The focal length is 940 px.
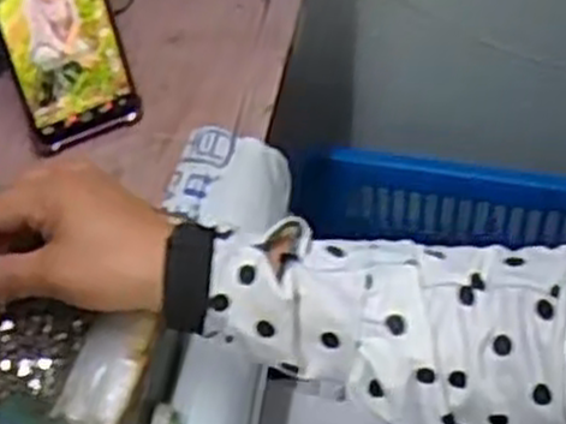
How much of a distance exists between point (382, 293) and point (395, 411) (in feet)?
0.180

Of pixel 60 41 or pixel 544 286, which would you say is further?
pixel 60 41

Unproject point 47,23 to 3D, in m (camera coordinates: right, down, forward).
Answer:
(-0.154, -0.123, 0.600)

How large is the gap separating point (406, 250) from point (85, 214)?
14.8 centimetres

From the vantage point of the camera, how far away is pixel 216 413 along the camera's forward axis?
0.527 meters

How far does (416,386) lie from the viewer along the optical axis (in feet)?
1.407

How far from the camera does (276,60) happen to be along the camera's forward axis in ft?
2.324

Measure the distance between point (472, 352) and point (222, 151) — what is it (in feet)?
0.862

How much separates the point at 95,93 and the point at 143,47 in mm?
79

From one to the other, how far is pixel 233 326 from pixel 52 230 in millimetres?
96

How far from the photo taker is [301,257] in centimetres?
43.3

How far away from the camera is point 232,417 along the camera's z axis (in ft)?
1.736

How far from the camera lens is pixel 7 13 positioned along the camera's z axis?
58.5cm

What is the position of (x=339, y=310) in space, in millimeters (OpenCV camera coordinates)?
(24, 44, 431)

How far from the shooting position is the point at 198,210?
0.611 metres

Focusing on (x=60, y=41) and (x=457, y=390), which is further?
(x=60, y=41)

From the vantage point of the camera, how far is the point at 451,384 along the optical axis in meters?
0.430

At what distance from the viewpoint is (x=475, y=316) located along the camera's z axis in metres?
0.423

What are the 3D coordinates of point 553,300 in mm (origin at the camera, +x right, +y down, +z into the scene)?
(114, 38, 421)

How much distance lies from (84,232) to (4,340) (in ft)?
0.282
